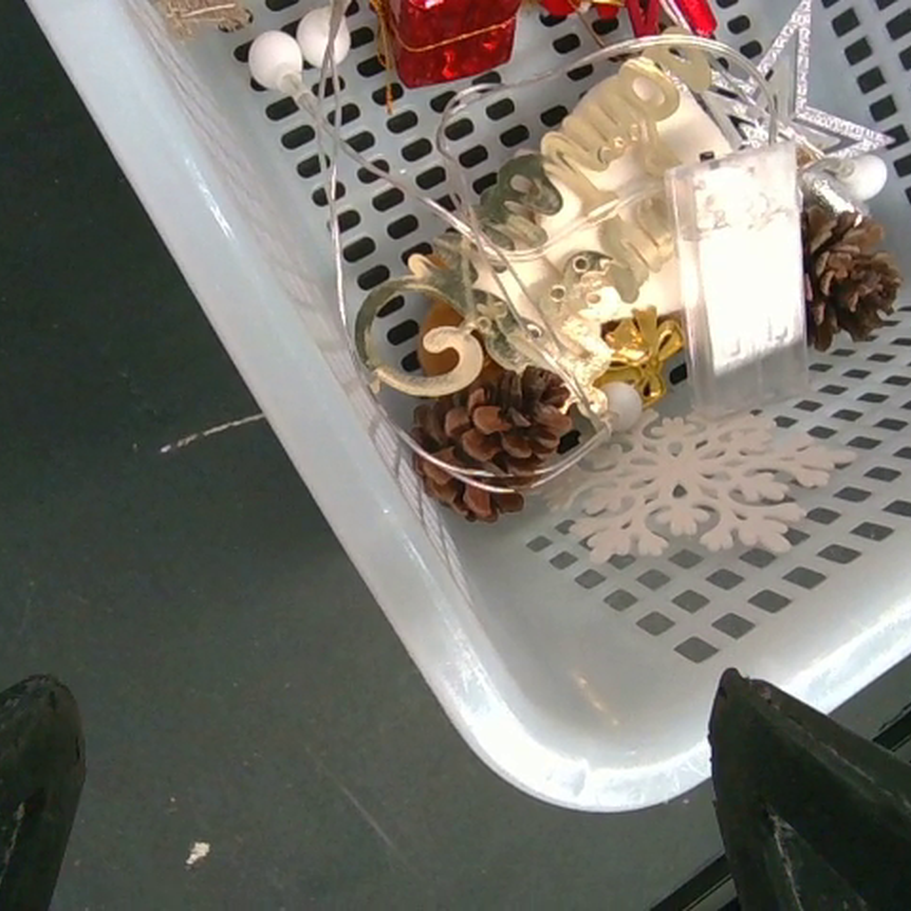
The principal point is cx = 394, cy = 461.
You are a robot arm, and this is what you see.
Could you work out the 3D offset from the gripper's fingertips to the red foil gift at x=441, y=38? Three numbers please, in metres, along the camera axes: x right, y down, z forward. (0.012, -0.149, 0.108)
